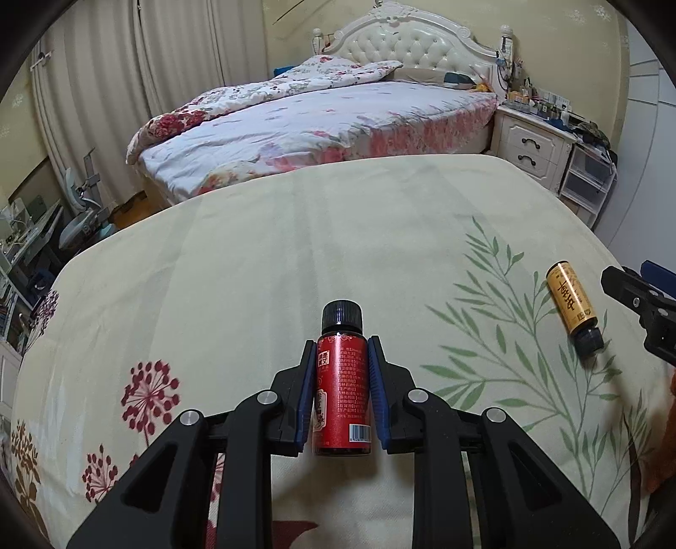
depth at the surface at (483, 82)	118 cm
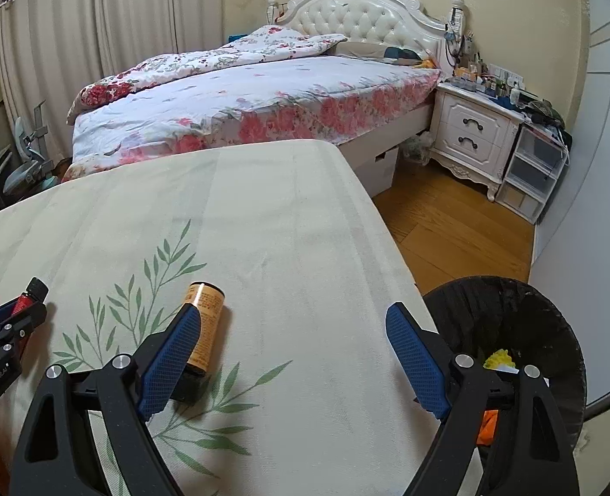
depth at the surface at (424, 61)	127 cm
